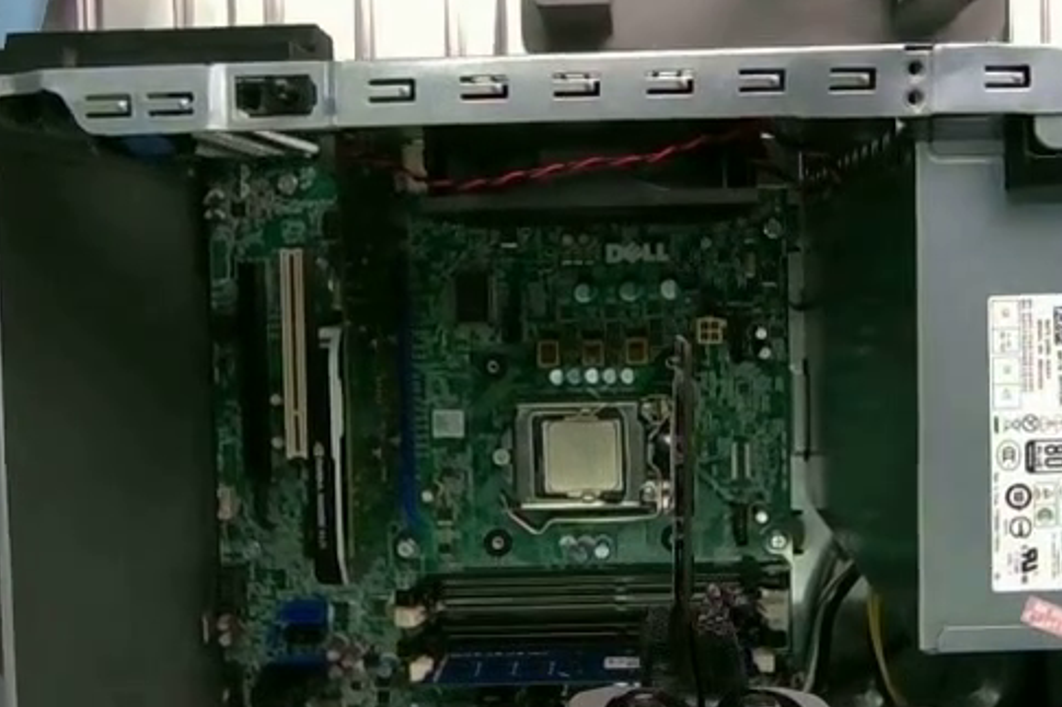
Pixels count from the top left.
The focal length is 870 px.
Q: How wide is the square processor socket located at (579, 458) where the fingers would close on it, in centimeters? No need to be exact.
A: Approx. 5 centimeters.
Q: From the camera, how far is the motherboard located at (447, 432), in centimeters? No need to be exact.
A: Approx. 37 centimeters.
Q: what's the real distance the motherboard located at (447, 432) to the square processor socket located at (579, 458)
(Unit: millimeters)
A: Approx. 57 millimeters.
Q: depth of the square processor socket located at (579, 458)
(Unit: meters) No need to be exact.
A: Approx. 0.36 meters.
